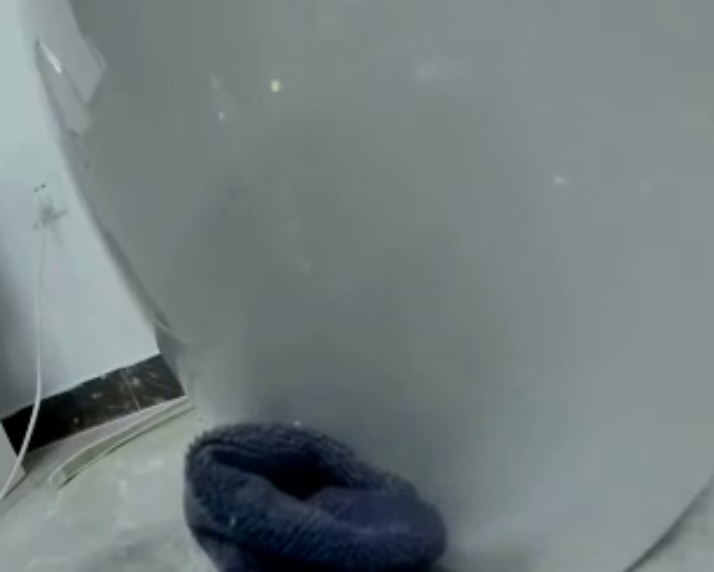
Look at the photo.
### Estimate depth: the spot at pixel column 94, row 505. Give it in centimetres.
about 29.1 centimetres

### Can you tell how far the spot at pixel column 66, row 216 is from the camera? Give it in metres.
about 0.568 metres

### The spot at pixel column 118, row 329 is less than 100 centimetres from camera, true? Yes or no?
yes

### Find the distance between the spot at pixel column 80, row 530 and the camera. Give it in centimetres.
about 24.5 centimetres

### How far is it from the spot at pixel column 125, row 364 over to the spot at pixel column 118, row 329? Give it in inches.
about 2.8 inches

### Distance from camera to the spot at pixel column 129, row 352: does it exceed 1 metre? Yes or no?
no

